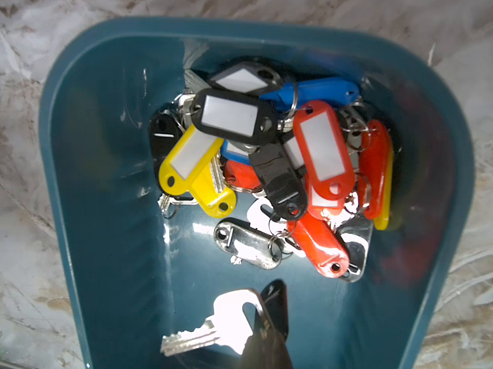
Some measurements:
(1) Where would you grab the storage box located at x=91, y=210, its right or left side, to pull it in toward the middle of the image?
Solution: right
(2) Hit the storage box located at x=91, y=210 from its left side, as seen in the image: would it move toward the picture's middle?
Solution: yes
